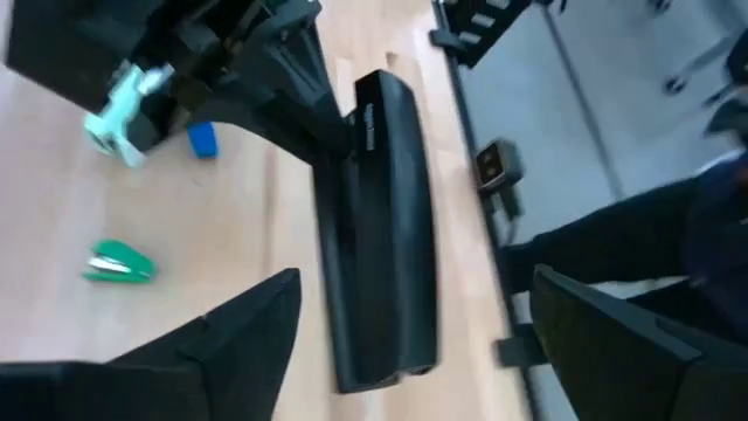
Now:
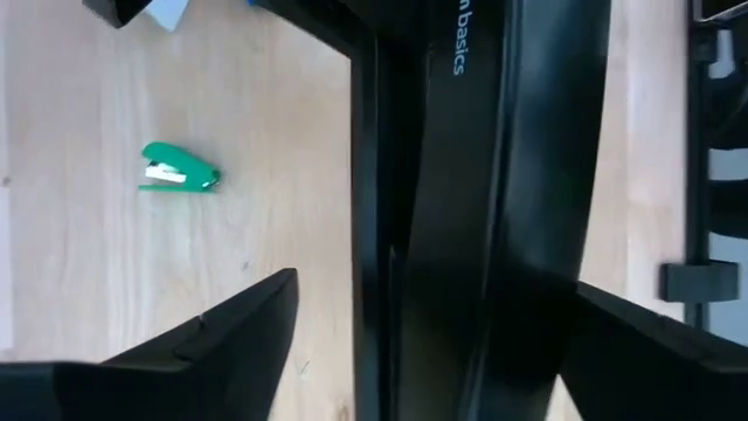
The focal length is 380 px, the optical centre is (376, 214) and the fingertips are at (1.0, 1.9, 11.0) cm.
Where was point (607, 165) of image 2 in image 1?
[445, 270]
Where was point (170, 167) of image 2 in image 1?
[117, 261]
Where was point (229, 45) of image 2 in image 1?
[178, 181]
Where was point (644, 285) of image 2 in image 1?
[486, 357]
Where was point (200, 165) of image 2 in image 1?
[144, 260]
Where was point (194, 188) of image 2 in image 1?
[135, 279]
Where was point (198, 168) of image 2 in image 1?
[141, 263]
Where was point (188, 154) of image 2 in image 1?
[134, 251]
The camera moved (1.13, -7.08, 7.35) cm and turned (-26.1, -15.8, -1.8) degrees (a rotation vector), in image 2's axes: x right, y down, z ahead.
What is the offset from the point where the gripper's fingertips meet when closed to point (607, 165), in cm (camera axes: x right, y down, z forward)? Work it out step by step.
In image 1: (445, 270)
Lens distortion: small
With the camera's turn undone = (445, 270) rotated by (26.1, 15.8, 1.8) degrees = (570, 93)
Shift in y = 93 - 165 = -72 px
Pixels from centre = 93 - 214 = -121 px
Depth = (focal length * move down - pixels from centre * move ahead) / shift = (380 * (-7.08) - (-121) * 7.35) / (-72) = (-2690.4 - (-889.35)) / (-72) = -1801.05 / (-72) = 25.0 cm
Right of the camera = (x - centre x) * depth / focal length = (607 - 376) * 25.0 / 380 = 15.2 cm
Down from the camera = (y - centre y) * depth / focal length = (165 - 214) * 25.0 / 380 = -3.2 cm
From the fingertips = (right, down, depth) - fingertips = (15.2, -3.2, 25.0) - (1.0, 1.9, 11.0) = (14.2, -5.1, 14.0) cm
If I closed now, would that point be between the fingertips? no
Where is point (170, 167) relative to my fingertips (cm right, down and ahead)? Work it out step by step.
In image 1: (117, 261)
Lens distortion: small
With the camera's turn undone = (117, 261) rotated by (26.1, 15.8, 1.8) degrees = (243, 81)
Shift in y = 81 - 167 = -86 px
Pixels from centre = 81 - 214 = -133 px
Depth = (focal length * move down - pixels from centre * move ahead) / shift = (380 * (-7.08) - (-133) * 7.35) / (-86) = (-2690.4 - (-977.55)) / (-86) = -1712.85 / (-86) = 19.9 cm
Right of the camera = (x - centre x) * depth / focal length = (170 - 376) * 19.9 / 380 = -10.8 cm
Down from the camera = (y - centre y) * depth / focal length = (167 - 214) * 19.9 / 380 = -2.5 cm
From the fingertips = (right, down, depth) - fingertips = (-10.8, -2.5, 19.9) - (1.0, 1.9, 11.0) = (-11.8, -4.4, 8.9) cm
If I closed now, would that point be between the fingertips? no
